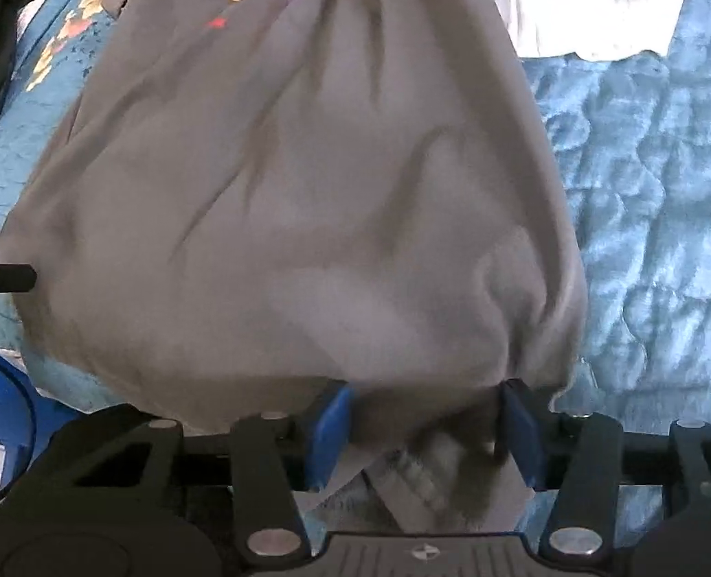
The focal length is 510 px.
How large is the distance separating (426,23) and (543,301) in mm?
114

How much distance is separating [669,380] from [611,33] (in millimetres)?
150

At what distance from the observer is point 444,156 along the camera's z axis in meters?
0.167

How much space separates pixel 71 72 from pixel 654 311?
1.943 ft

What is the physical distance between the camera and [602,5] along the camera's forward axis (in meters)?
0.181

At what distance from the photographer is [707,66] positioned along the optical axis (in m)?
0.166

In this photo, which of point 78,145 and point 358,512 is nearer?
point 358,512

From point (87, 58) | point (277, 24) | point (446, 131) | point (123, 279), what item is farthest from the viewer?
point (87, 58)

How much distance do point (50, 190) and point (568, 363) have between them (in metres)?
0.351

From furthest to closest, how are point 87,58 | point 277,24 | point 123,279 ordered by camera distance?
1. point 87,58
2. point 277,24
3. point 123,279

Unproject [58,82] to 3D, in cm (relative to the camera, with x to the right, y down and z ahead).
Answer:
(-34.7, -22.5, 47.6)

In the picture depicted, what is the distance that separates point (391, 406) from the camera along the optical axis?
0.153 metres

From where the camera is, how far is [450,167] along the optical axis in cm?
16.5

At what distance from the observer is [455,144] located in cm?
16.5

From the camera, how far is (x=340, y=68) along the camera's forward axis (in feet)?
0.648

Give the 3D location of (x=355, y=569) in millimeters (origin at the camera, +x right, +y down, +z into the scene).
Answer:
(-1, 33, 53)

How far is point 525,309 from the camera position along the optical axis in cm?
14.4

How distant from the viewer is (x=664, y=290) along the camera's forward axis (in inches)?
5.80

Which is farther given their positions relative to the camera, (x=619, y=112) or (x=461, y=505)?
(x=619, y=112)

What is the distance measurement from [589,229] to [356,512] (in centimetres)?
12.5

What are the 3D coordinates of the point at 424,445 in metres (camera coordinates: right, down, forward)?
(0.020, 0.048, 0.149)

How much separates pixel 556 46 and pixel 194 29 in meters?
0.259

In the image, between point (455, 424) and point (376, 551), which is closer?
point (376, 551)
